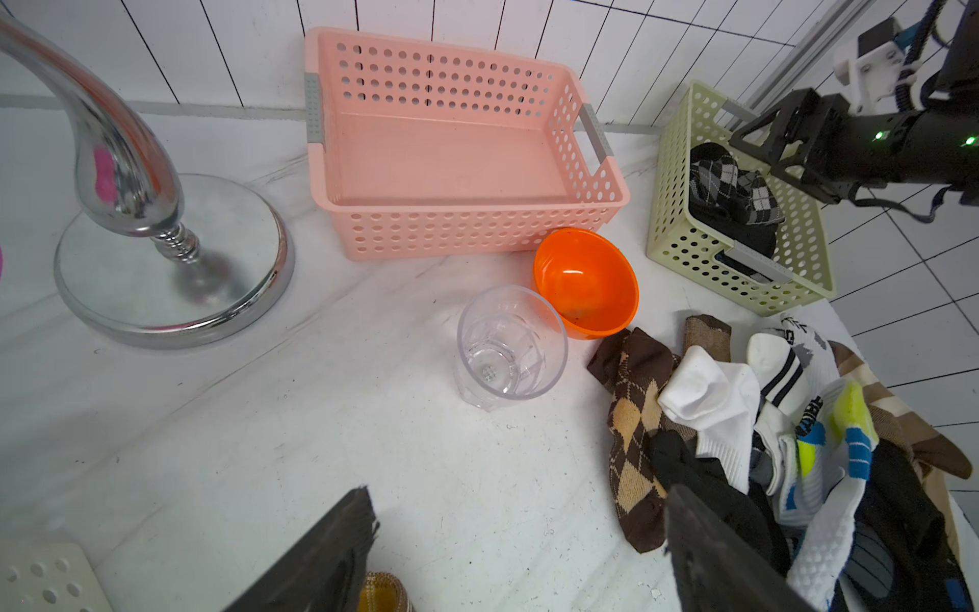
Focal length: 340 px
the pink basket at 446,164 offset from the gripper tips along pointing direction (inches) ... 14.5
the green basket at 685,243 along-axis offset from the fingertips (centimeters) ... 32.8
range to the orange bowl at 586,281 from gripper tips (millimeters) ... 302
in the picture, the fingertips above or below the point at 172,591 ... above
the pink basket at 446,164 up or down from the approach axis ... up
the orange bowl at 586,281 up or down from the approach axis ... down
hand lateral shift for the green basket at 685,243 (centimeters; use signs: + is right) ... 21.0
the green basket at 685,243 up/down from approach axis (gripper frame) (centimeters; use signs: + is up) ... -3.2
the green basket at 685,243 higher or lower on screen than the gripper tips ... higher
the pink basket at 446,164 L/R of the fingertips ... left
